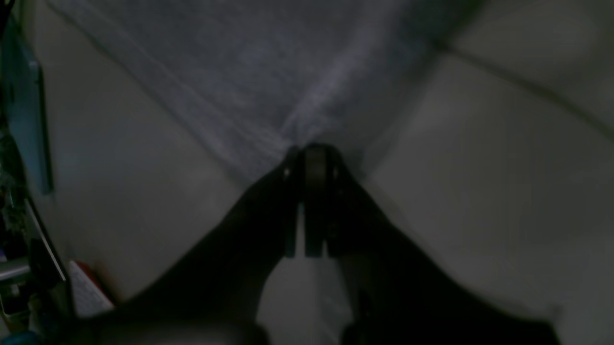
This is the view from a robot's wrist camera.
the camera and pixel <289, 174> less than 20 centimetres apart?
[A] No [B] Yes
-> B
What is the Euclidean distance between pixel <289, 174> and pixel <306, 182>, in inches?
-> 0.3 inches
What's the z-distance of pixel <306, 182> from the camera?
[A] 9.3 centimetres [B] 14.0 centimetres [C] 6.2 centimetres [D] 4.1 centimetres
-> A
